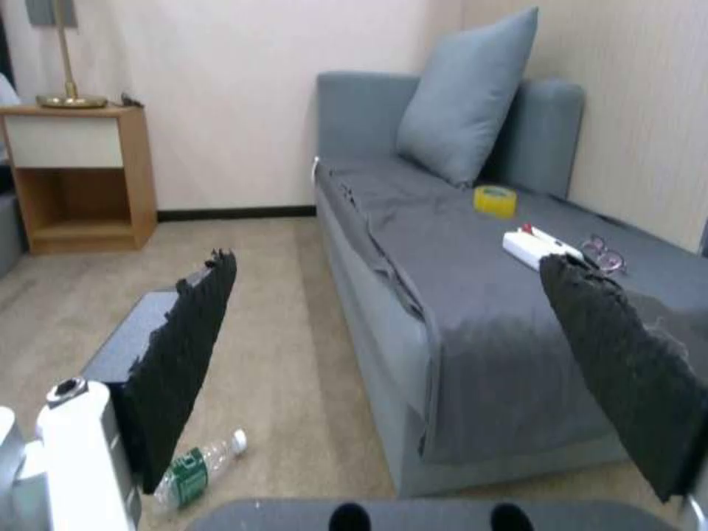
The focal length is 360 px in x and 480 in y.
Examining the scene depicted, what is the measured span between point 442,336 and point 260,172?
1.568m

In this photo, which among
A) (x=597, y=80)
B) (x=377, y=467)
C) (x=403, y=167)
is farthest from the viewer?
(x=403, y=167)

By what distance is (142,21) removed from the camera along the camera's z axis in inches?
63.72

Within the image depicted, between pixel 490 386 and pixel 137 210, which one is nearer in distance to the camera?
pixel 490 386

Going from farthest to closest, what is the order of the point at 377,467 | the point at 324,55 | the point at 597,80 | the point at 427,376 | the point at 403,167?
the point at 324,55
the point at 403,167
the point at 597,80
the point at 377,467
the point at 427,376

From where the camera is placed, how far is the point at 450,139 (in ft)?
4.233

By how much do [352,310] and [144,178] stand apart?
123.8 cm

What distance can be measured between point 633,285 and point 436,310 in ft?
1.410

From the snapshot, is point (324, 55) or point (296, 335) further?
point (324, 55)

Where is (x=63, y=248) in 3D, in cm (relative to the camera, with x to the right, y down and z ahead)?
(-121.9, -5.5, 149.0)

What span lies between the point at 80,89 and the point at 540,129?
76.77 inches

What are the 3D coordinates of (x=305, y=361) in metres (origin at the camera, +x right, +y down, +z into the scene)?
(-0.140, 0.202, 1.021)

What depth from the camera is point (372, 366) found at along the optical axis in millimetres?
828

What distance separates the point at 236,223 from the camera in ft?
6.174

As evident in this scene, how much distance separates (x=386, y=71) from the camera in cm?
189.9

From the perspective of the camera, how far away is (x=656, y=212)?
945 millimetres

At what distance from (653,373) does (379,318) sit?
61.2cm

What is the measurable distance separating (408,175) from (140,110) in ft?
4.130

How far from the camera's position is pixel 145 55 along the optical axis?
1.657m

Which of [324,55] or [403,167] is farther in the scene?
[324,55]

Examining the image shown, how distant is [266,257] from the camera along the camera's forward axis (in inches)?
61.74

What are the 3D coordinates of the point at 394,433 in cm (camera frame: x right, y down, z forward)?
(7.8, 24.4, 69.7)

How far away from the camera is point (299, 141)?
6.248ft
